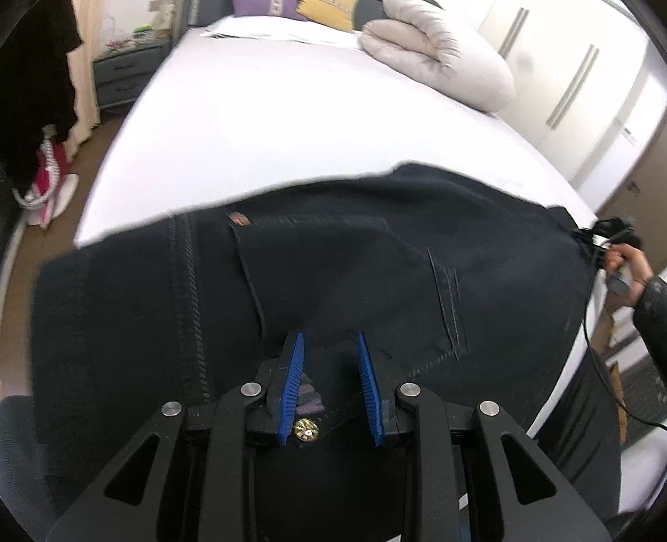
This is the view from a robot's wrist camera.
Prompt: How far does the spot at <426, 422> lie from the point of view of this shot (centimeters)?
Response: 6.2 centimeters.

Prompt: Judge whether the spot at <224, 402> lies more than 4 centimeters away from the camera. (yes/no)
Response: Yes.

Prompt: Which of the spot at <279, 440> and the spot at <210, 472> is the camera farther from?
Response: The spot at <279, 440>.

Prompt: Which lies at the greater depth: the spot at <469, 450> or the spot at <291, 382>?
Response: The spot at <291, 382>.

Prompt: Along the viewing direction, how far away is the spot at <283, 385> (centimeters)?
Response: 8.0 centimeters.

